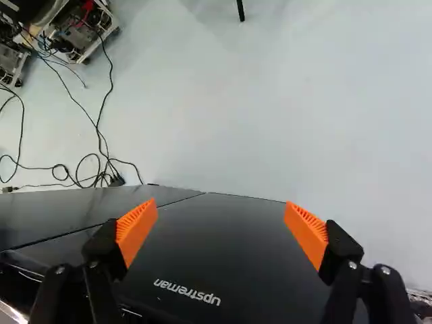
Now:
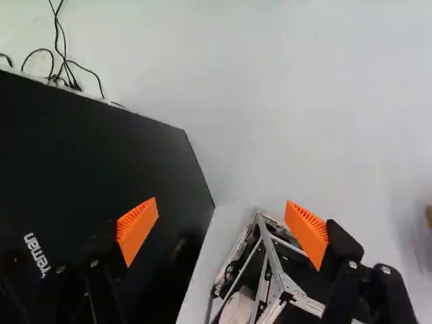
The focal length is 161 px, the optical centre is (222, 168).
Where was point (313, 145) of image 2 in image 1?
[345, 176]
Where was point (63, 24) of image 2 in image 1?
[103, 133]
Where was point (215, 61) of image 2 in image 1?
[225, 127]
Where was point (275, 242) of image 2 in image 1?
hidden
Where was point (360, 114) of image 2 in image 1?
[385, 132]
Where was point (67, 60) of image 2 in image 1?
[109, 159]
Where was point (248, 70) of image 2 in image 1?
[256, 126]
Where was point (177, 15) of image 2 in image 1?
[186, 102]
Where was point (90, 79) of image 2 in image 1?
[130, 170]
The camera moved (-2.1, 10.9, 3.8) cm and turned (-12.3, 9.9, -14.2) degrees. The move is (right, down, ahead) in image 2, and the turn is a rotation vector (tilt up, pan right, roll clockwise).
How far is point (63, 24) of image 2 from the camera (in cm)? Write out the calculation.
Match in image 1: (103, 133)
Lens distortion: too large to triangulate
Estimated depth ≈ 85.6 cm
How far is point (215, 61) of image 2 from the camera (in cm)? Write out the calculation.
Match in image 1: (225, 127)
Lens distortion: small
Corrected for the turn = (225, 127) rotated by (12.3, -9.9, 14.2) degrees = (212, 86)
Disparity in y = 86 - 61 = 25 px
Pixels from centre = 86 - 168 = -82 px
Depth = (focal length × move down - pixels from centre × move ahead) / disparity = (161 × 10.9 - (-82) × 3.8) / 25 = (1754.9 - (-311.6)) / 25 = 2066.5 / 25 = 82.7 cm
